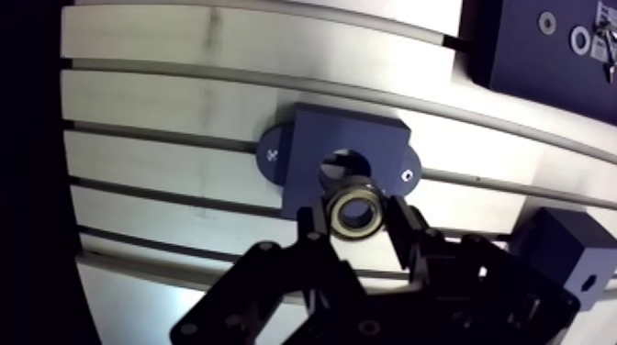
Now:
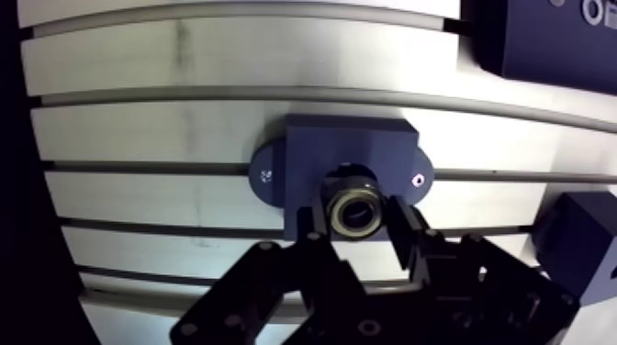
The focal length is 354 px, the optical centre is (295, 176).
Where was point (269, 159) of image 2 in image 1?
[276, 140]
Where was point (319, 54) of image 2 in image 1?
[331, 53]
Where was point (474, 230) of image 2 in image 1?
[455, 233]
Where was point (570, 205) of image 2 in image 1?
[548, 220]
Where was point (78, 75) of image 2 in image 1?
[112, 44]
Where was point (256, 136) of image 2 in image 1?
[267, 119]
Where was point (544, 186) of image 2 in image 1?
[523, 199]
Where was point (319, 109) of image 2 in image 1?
[326, 101]
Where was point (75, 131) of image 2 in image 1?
[101, 95]
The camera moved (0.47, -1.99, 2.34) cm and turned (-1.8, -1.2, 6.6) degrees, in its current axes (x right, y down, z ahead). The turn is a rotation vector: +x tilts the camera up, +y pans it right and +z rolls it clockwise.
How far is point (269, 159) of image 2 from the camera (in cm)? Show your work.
Same point in image 1: (276, 140)
Lens distortion: small
Corrected for the turn = (276, 140) rotated by (1.8, 1.2, -6.6) degrees = (279, 131)
Disparity in y = 131 - 159 = -28 px
Pixels from centre = 131 - 176 = -45 px
Depth = (focal length * move down - pixels from centre * move ahead) / disparity = (354 * (-1.99) - (-45) * 2.34) / (-28) = (-704.46 - (-105.3)) / (-28) = -599.16 / (-28) = 21.4 cm
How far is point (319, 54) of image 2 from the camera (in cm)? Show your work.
Same point in image 1: (331, 53)
Lens distortion: too large to triangulate
Depth by eye ≈ 19.2 cm
